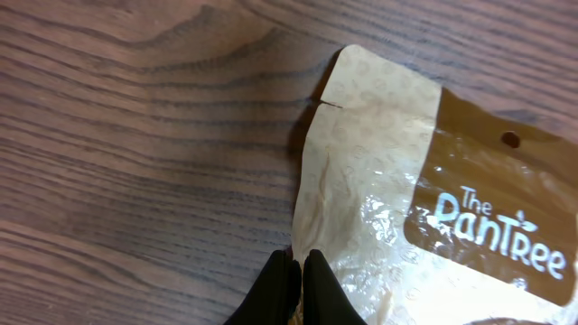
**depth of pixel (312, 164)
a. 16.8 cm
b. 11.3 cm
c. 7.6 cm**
b. 11.3 cm

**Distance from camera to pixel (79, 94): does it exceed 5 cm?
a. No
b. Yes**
b. Yes

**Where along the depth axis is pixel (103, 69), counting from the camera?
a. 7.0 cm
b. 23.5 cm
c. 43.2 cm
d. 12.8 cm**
d. 12.8 cm

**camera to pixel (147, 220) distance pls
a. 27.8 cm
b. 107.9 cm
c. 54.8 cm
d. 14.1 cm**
d. 14.1 cm

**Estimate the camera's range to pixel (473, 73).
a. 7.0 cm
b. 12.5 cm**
b. 12.5 cm

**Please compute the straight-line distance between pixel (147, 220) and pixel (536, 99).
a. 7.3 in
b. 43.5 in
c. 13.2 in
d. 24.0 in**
a. 7.3 in

